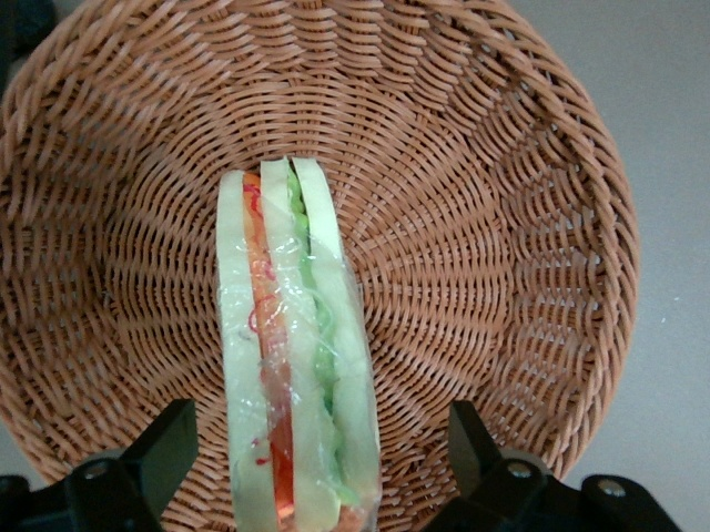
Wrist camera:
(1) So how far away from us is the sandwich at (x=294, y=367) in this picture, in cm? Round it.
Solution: About 14 cm.
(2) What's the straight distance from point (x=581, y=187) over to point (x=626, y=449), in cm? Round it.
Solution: About 18 cm.
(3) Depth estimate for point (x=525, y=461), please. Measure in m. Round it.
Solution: About 0.11 m.
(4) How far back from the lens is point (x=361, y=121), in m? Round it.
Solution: About 0.21 m.
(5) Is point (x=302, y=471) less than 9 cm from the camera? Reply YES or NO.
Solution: NO.
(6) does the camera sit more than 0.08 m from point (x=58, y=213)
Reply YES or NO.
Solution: YES.
